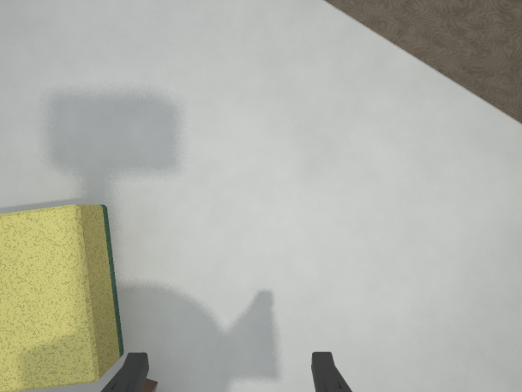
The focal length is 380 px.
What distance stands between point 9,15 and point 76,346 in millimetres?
219

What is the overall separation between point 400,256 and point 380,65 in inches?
4.88

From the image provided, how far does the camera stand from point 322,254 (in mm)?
248

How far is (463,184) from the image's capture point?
247 mm

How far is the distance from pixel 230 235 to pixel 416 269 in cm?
12.1

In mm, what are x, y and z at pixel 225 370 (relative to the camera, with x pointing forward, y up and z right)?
(247, -113, -23)

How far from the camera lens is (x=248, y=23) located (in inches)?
9.92

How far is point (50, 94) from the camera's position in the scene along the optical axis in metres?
0.253

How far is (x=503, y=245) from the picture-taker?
0.806 feet

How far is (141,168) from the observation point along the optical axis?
251 mm

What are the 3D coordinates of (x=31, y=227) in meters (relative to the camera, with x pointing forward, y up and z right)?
(0.212, -0.018, -0.128)

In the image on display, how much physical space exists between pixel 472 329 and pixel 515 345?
2.8 cm

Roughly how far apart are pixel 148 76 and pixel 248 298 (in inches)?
6.32

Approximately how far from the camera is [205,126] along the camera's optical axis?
0.251 metres

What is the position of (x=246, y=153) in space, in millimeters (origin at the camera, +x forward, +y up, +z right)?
(250, 27, -10)

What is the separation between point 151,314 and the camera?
0.249m

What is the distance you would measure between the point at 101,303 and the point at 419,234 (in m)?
0.200

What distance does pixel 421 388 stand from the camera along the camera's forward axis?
0.245 m
